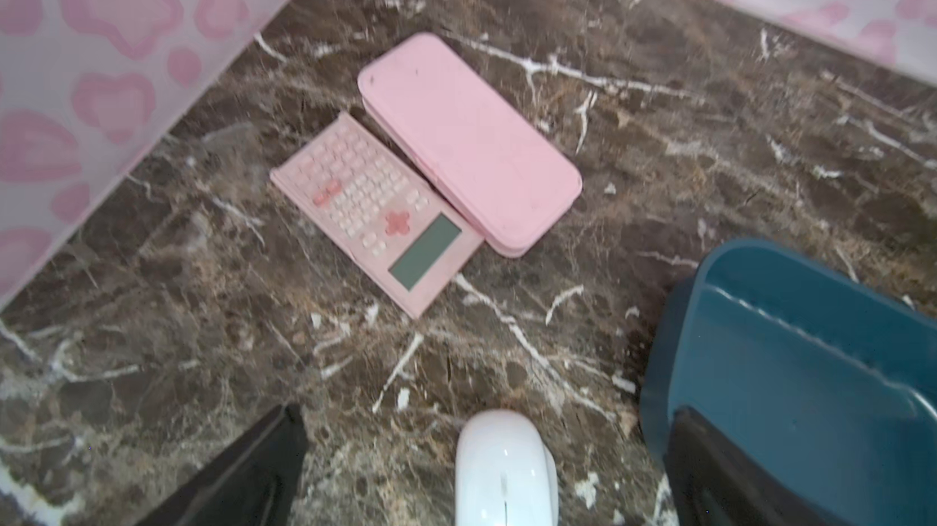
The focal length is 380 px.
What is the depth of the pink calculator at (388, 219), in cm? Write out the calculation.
Physical size ≈ 15.9 cm
Endpoints: (308, 143), (450, 279)
Size in the image = √((450 − 308)² + (279 − 143)²) = 197 px
Distance = focal length × physical size / size in the image = 380 × 15.9 / 197 = 30.7 cm
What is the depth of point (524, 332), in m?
0.286
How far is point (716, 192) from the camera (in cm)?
34.8
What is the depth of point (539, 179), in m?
0.302
